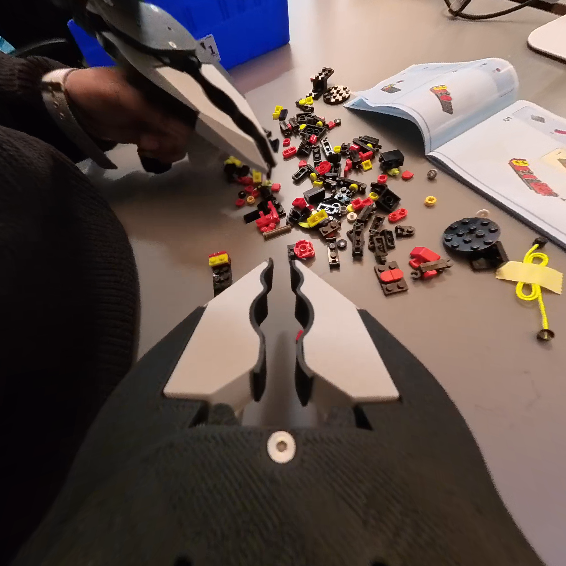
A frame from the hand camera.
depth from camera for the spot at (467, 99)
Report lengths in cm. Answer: Somewhere near 20.9 cm.
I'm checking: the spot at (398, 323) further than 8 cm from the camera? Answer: Yes.
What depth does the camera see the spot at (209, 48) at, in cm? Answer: Maybe 33.8 cm.
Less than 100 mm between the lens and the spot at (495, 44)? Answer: No.
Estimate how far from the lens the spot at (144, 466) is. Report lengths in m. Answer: About 0.047 m from the camera.
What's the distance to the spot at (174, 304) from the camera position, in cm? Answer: I'd estimate 20.3 cm.
